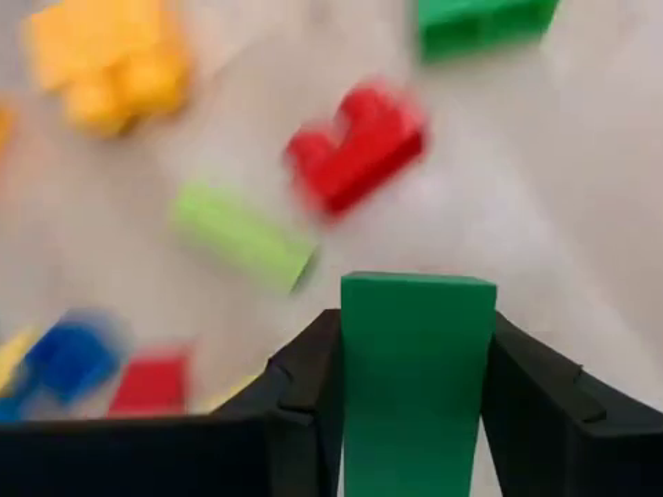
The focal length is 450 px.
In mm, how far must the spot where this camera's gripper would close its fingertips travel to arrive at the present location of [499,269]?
119

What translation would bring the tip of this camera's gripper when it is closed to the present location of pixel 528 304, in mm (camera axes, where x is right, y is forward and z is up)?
(74, 98, -8)

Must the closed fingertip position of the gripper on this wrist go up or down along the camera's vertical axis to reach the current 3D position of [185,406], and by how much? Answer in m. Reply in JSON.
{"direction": "down", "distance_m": 0.064}

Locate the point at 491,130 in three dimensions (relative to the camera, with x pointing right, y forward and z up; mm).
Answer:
(79, 212, 58)

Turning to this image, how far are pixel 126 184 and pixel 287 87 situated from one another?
0.103 meters

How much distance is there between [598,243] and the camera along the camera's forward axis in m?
0.199

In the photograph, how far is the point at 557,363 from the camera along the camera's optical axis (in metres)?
0.073

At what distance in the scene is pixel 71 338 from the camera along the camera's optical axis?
0.766ft

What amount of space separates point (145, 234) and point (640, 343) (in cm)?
25.6

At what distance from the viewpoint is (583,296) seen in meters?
0.200

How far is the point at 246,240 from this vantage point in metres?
0.224

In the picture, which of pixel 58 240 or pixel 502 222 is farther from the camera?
pixel 58 240

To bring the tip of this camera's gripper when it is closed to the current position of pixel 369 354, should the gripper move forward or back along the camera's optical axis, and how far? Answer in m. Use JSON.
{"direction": "back", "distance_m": 0.020}

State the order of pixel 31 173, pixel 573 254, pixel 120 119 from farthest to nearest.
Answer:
pixel 31 173 > pixel 120 119 > pixel 573 254

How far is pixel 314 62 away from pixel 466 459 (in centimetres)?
20.3

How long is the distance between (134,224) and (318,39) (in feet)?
0.458

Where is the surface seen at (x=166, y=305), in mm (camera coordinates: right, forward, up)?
(-87, 247, -31)

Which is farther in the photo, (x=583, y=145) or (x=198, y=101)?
(x=198, y=101)

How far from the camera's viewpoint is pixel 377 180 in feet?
0.663

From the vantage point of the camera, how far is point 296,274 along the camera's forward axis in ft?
0.714

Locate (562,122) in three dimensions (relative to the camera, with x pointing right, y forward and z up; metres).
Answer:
(0.112, 0.205, 0.061)

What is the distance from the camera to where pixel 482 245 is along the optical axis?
212mm

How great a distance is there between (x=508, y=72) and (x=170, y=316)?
0.214 metres

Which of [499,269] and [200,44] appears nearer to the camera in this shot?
[499,269]

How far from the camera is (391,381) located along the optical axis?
0.292 feet

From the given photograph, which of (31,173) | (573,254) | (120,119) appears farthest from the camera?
(31,173)

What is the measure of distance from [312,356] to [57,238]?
239 mm
